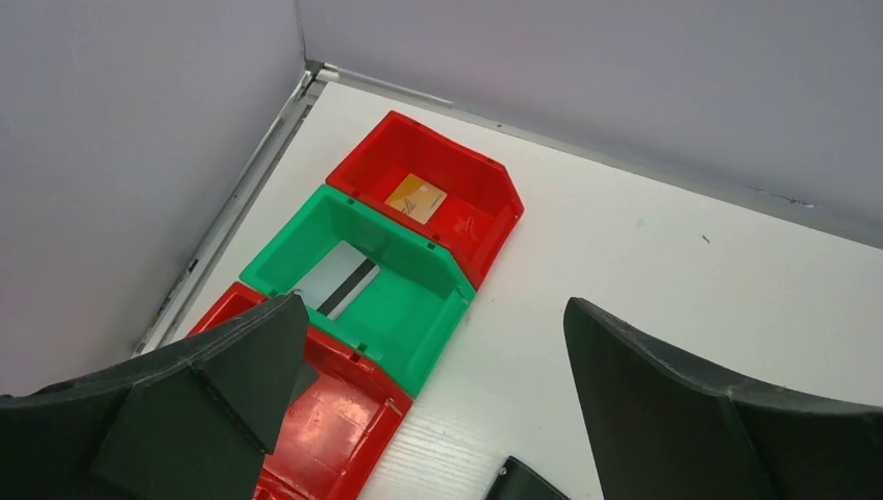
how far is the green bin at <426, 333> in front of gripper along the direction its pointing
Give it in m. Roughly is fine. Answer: 0.12 meters.
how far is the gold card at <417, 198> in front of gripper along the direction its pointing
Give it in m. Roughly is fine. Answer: 0.31 meters.
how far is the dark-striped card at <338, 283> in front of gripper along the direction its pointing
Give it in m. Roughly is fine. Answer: 0.19 meters.
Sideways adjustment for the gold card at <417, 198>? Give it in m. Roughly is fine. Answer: 0.03 meters left.
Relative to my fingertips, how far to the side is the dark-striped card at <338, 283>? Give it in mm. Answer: 110 millimeters left.
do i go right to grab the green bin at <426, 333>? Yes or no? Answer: No.
